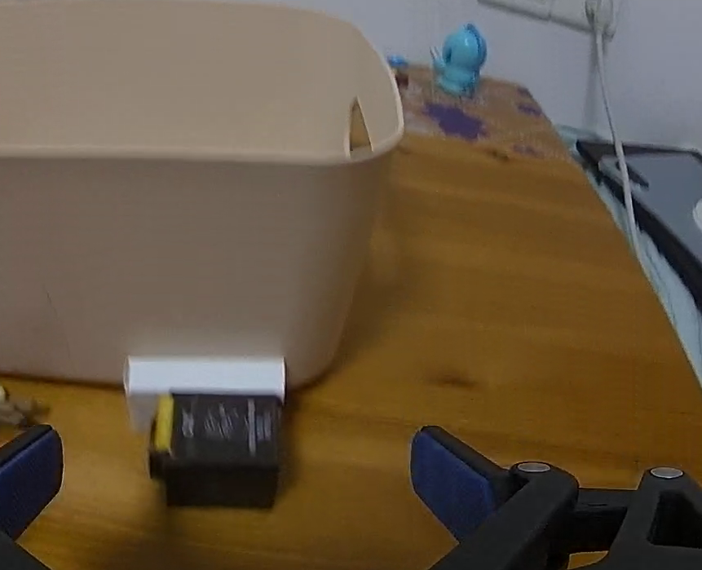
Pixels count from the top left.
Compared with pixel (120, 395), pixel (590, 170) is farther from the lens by 38.4 centimetres.
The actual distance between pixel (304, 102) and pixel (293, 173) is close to 18.7 centimetres.
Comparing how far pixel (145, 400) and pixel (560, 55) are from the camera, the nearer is pixel (145, 400).
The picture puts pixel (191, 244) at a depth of 18.3 centimetres.
